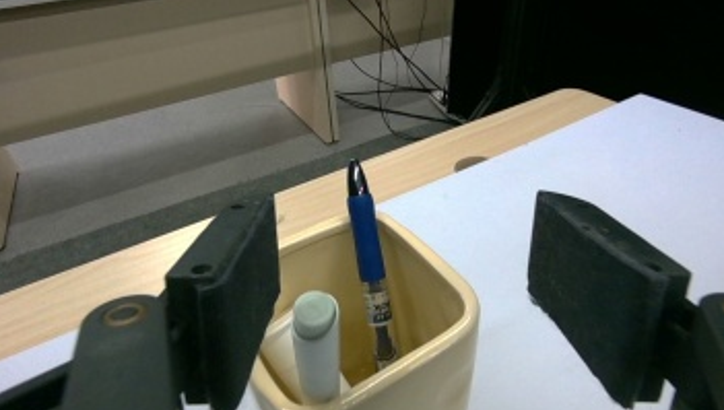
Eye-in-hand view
* **the blue pen at (366, 254) camera distance:** 195mm
* **Distance (the cream pen cup at (428, 371), the blue pen at (366, 254)):** 60mm
* **depth of the white marker-like stick at (314, 347):** 99mm
* **depth reading for the cream pen cup at (428, 371):** 149mm
